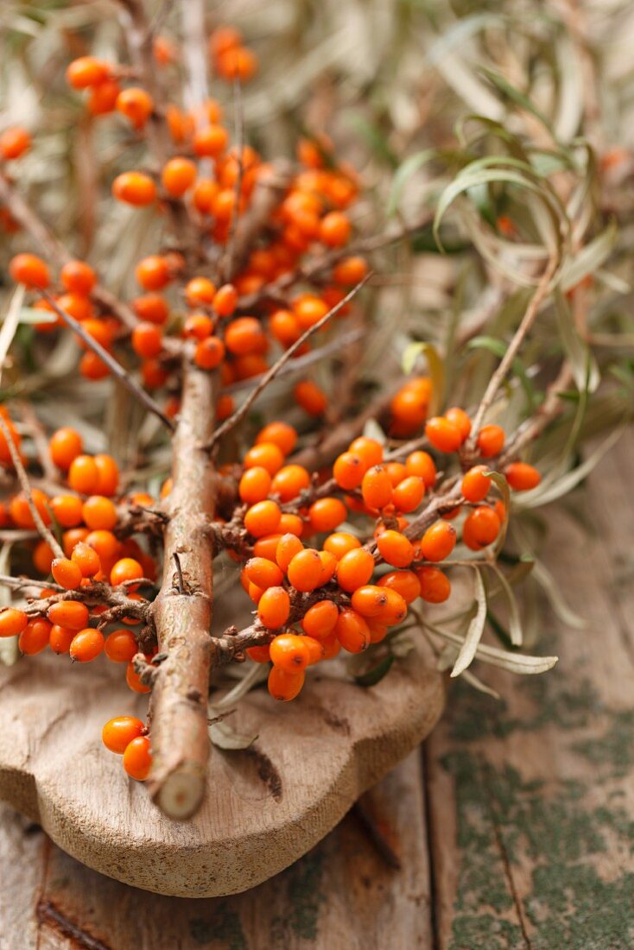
Question: Quick one: depth of the green leaf @ (472, 629), in centimeters? Format: JSON
Answer: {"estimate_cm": 31}

Question: In this picture, how far from the camera is the cluster of orange berries @ (341, 560), in centimeters? Format: JSON
Answer: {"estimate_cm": 29}

Question: How far is the thin twig @ (510, 352) from me, looking through this camera, in centimeters? Format: JSON
Answer: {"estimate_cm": 33}

Question: Report the depth value at the bare stick @ (186, 610). [centimeters] Format: JSON
Answer: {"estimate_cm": 28}

Question: How far away does the spot at pixel (462, 805) sit from the point where this was shot, in centimeters? Format: JSON
Answer: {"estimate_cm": 34}

Question: How far apart are the cluster of orange berries @ (341, 560) and the bare stick @ (186, 610) in real space, point to point, in centimeters? Format: JSON
Answer: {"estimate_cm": 3}

